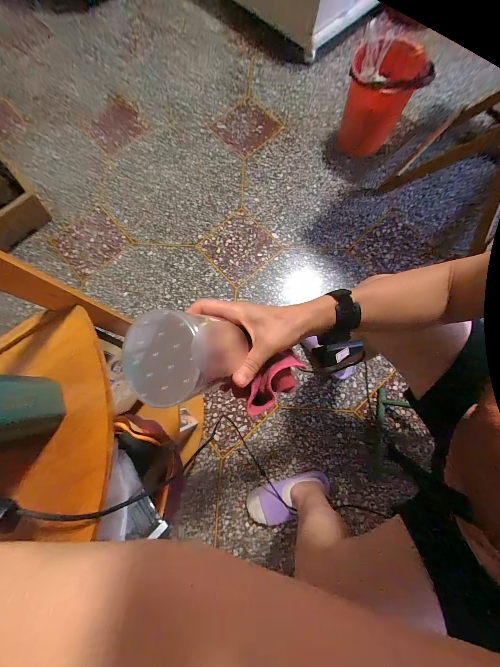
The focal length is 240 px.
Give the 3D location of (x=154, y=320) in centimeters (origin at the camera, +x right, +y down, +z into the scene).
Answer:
(-8.3, -1.1, 21.1)

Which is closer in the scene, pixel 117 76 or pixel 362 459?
pixel 362 459

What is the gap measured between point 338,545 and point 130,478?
359 mm

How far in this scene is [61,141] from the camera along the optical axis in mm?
1097

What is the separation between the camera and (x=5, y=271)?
0.222 metres

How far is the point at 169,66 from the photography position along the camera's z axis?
1.106m

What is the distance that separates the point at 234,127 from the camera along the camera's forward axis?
107.5 centimetres

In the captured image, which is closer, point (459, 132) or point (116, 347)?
point (116, 347)

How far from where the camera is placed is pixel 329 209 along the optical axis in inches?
39.14

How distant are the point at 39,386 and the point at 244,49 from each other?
1.447 metres

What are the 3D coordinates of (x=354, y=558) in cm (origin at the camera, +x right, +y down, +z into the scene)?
(16.3, 35.1, 38.1)

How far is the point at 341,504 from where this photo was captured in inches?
29.82

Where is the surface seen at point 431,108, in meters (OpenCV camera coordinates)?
(0.801, -0.992, 1.078)

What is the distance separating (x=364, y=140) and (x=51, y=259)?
132.8cm

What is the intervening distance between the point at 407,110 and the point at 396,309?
129.9 cm

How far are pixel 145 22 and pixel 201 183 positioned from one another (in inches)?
27.02

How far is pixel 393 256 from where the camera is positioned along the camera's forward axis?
3.052ft

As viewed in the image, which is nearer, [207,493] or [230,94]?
[207,493]

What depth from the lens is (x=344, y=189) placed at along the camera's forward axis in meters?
1.015

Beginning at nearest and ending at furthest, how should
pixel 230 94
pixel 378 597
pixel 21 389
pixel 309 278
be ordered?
1. pixel 21 389
2. pixel 378 597
3. pixel 309 278
4. pixel 230 94

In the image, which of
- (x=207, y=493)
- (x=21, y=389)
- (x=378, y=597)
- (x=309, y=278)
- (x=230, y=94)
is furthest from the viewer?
(x=230, y=94)

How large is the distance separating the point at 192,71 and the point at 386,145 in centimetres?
89.5

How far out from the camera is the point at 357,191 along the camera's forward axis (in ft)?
3.322
